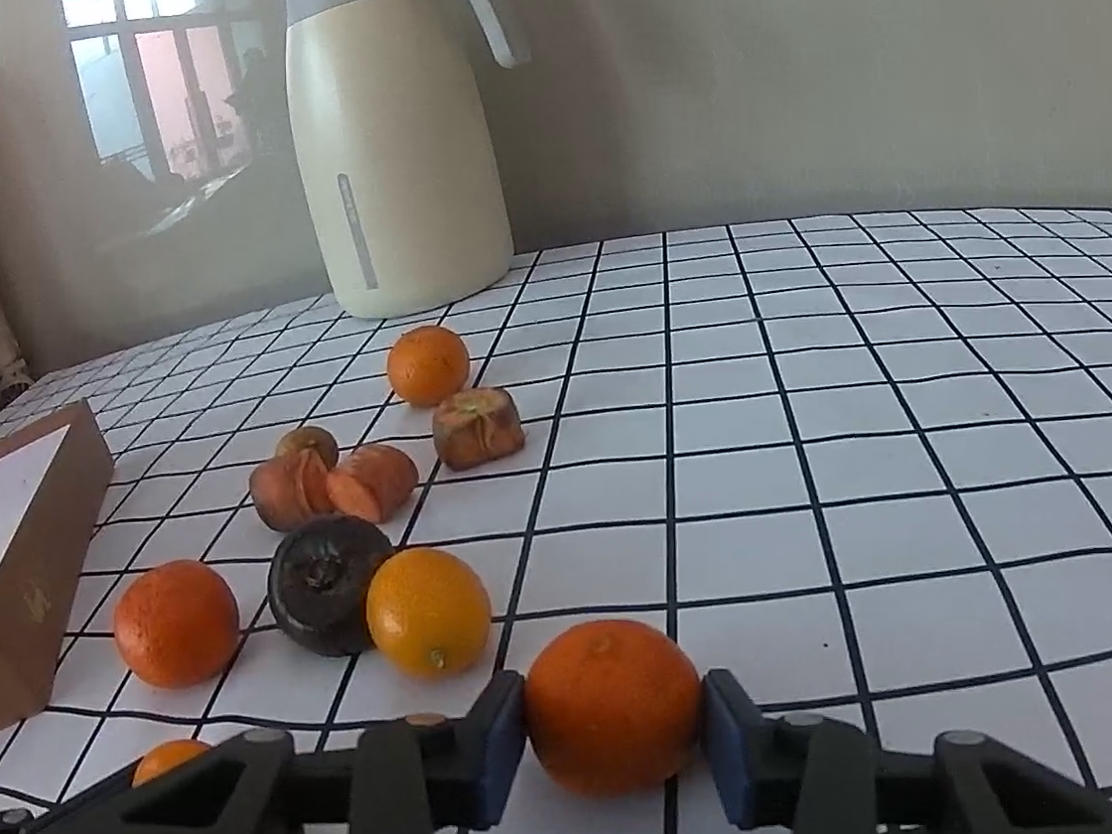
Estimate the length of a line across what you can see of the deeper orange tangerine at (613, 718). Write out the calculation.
Real span ≈ 3.3 cm
Edge pixels: (613, 620), (613, 797)
Span in the image = 797 − 620 = 177 px
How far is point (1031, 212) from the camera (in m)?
0.47
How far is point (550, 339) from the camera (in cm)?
38.5
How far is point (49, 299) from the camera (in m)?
0.60
